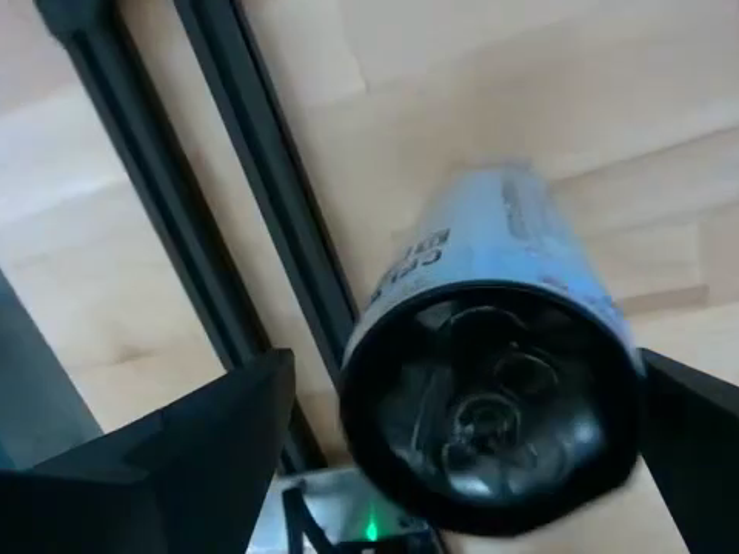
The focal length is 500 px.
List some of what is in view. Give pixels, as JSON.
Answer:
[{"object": "slim silver beverage can", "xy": [502, 347]}]

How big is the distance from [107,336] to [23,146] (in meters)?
0.11

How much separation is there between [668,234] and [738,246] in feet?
0.10

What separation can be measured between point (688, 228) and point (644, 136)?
47 millimetres

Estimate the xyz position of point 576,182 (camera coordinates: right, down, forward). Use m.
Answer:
(0.093, -0.042, 0.217)

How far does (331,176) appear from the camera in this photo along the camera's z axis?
243 millimetres

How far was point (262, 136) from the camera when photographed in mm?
232

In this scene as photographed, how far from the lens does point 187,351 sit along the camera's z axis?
0.983 feet

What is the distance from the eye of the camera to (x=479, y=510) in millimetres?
91

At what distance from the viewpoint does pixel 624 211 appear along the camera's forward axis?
0.22m

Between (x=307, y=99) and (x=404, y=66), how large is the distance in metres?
0.05

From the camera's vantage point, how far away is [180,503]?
0.216 feet

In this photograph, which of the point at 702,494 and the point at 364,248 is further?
the point at 364,248

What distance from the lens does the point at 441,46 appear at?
0.21 m

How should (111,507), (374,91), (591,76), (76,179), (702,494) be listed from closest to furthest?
(111,507), (702,494), (591,76), (374,91), (76,179)

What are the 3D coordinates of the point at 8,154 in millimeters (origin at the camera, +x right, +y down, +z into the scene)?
(-192, -65, 279)

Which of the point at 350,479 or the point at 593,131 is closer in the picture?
the point at 593,131

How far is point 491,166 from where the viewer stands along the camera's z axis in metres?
0.22
